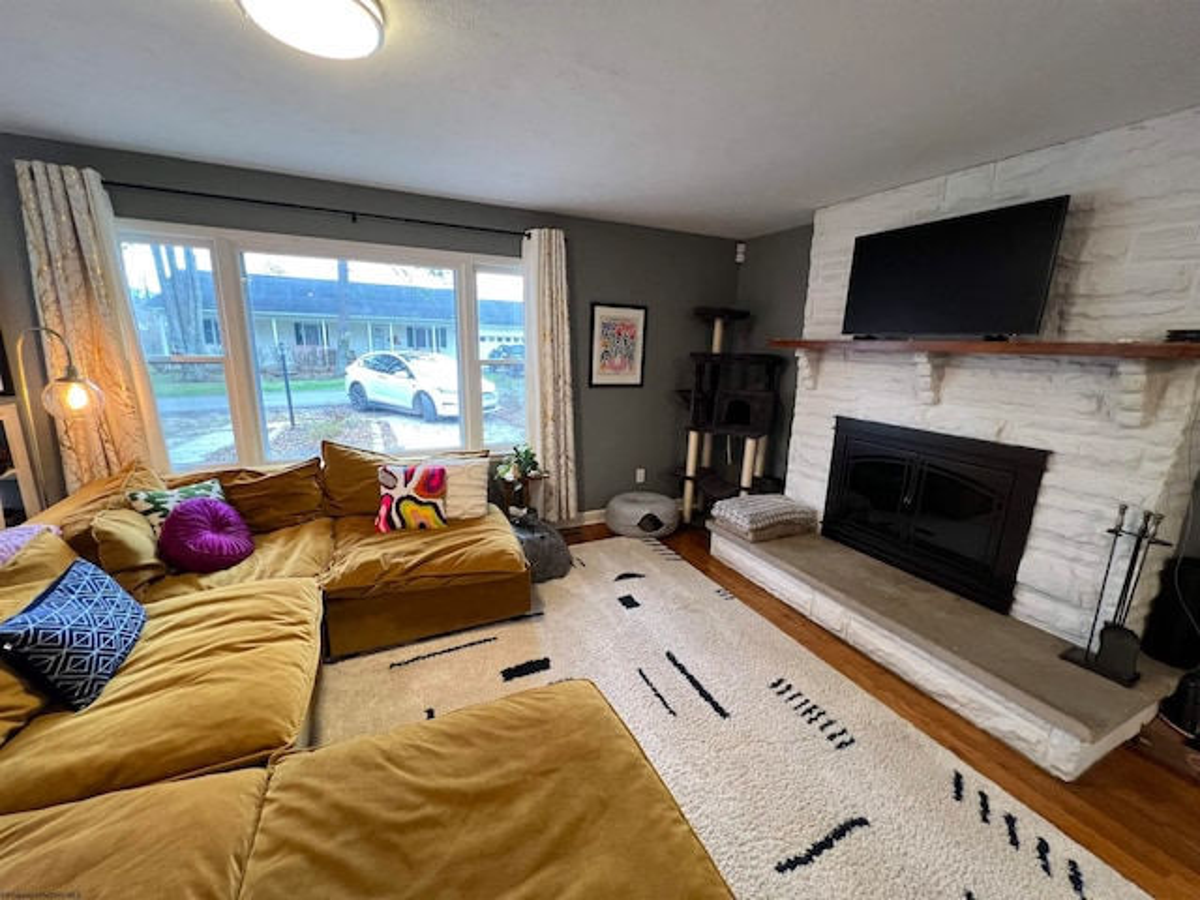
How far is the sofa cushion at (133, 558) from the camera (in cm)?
181.9
